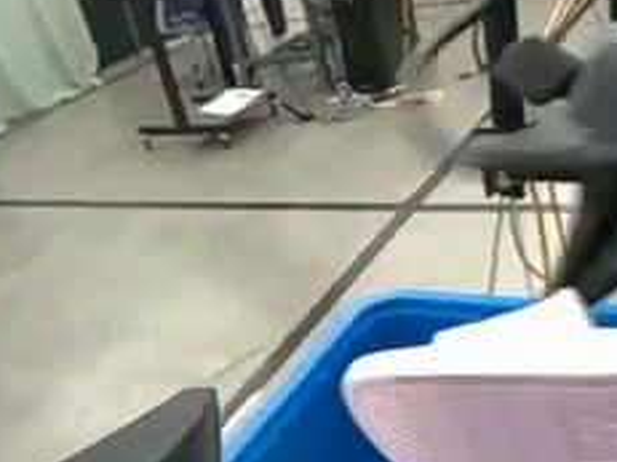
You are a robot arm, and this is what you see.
What distance is pixel (x=81, y=17) from the camera at? (Unit: m) Tell me briefly. -> About 5.84 m from the camera.
Pixel (x=14, y=6) from pixel (x=319, y=14), distance? (Unit: m) Tell me briefly. -> Close to 2.16 m.
Could you estimate how far pixel (x=22, y=222) is from the camera? (Unit: m) Tell me briefly. -> Looks like 4.18 m.
I wonder if pixel (x=46, y=420) is further away from the camera than pixel (x=319, y=14). -> No.
Say whether pixel (x=14, y=6) is located less than 2.9 m from the camera that shot this. -> No.
Q: distance between pixel (x=81, y=17) and pixel (x=22, y=222)? (Unit: m) Tell me briefly. -> approx 2.15 m
Pixel (x=6, y=319) from pixel (x=70, y=239), distance? (Unit: m) Tell me briefly. -> Roughly 0.65 m.
What is the distance between the camera and pixel (x=70, y=239)? (Unit: m) Tell me briefly. -> It's 3.87 m away.
